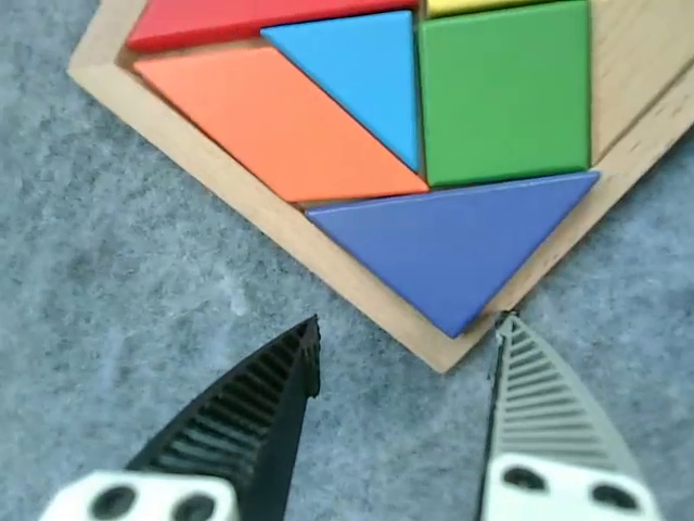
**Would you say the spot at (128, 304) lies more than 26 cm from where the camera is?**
No.

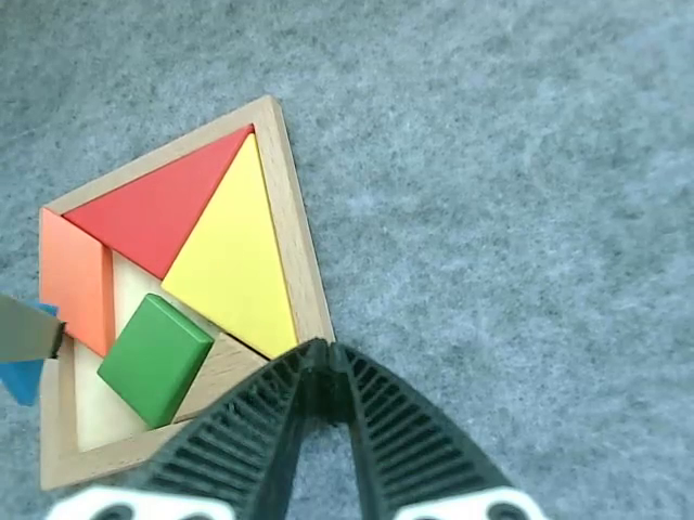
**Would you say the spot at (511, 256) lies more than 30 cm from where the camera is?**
No.

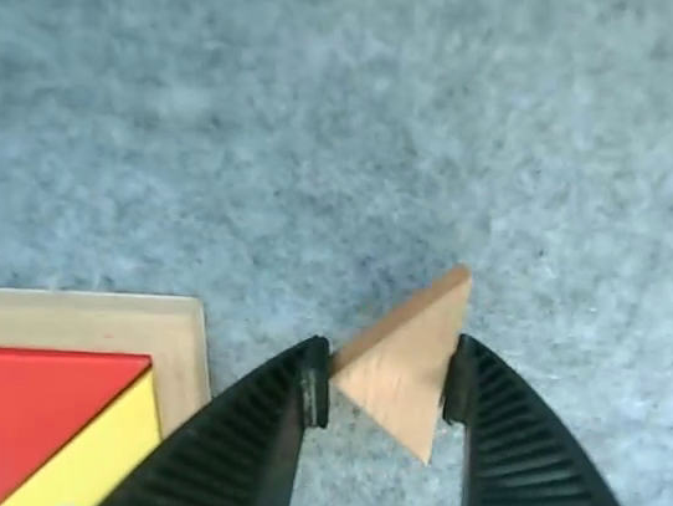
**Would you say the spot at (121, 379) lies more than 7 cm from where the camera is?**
Yes.

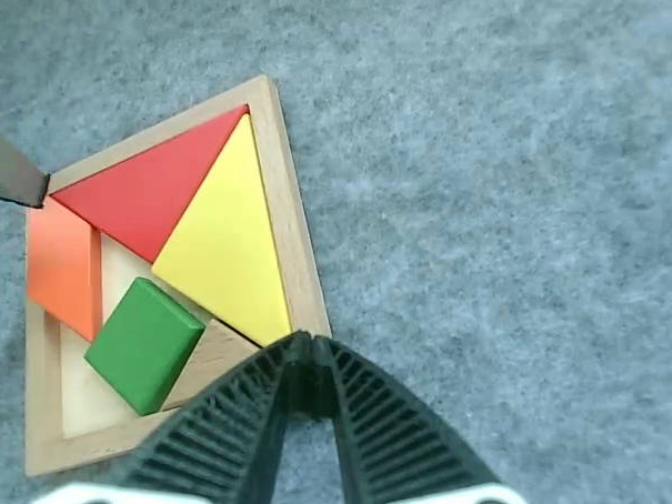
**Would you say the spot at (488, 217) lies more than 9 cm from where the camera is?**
Yes.

